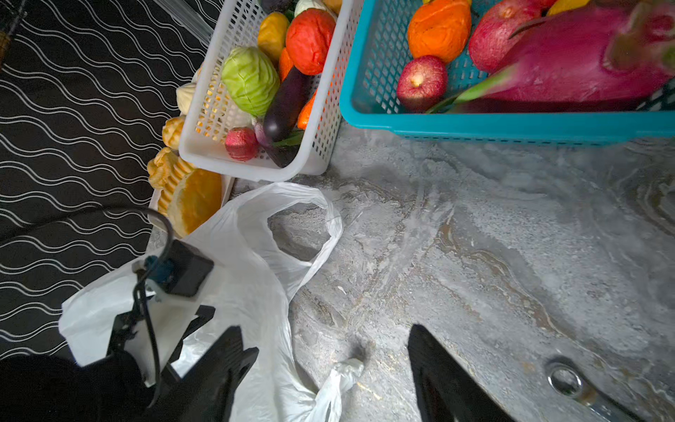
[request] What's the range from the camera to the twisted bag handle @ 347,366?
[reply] Around 28.4 cm.
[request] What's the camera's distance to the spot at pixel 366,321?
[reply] Around 28.4 cm.
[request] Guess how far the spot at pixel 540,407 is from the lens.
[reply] Around 19.9 cm.
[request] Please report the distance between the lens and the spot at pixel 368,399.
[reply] Around 26.5 cm.
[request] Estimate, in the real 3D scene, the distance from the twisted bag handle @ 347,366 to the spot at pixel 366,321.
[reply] Around 5.6 cm.
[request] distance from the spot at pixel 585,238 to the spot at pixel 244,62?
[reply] Around 44.1 cm.
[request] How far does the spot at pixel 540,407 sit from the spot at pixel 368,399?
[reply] Around 15.6 cm.
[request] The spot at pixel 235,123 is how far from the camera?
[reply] Around 43.9 cm.
